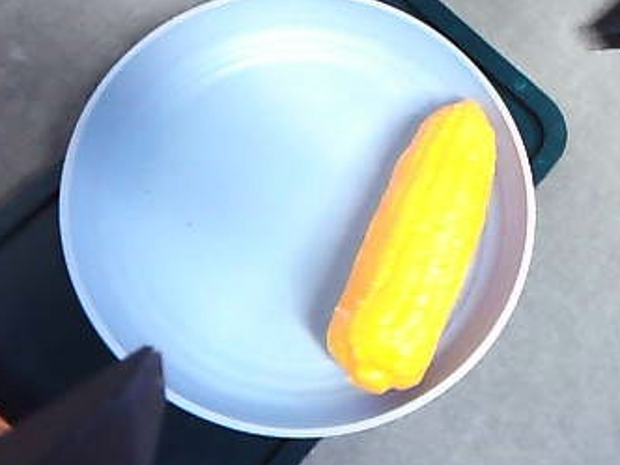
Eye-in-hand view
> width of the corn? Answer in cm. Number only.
4.5
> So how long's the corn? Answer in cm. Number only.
14.0
